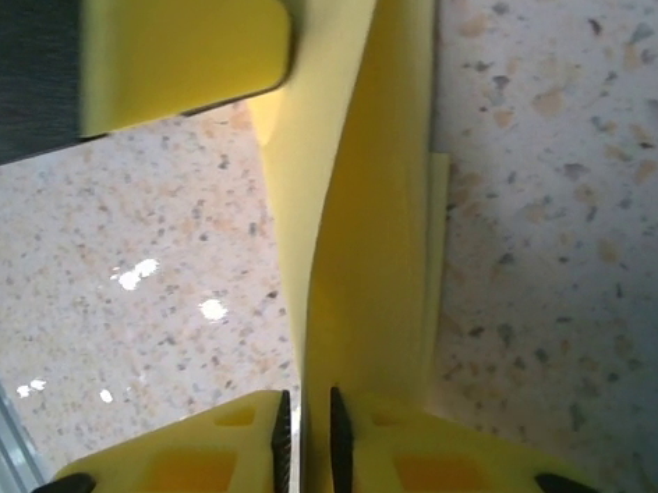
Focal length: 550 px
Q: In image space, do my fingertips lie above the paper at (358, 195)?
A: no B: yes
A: A
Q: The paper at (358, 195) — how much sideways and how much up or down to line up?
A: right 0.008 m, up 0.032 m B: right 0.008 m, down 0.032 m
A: A
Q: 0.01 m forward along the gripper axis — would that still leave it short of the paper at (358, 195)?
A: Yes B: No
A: A
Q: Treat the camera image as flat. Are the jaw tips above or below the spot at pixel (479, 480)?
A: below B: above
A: B
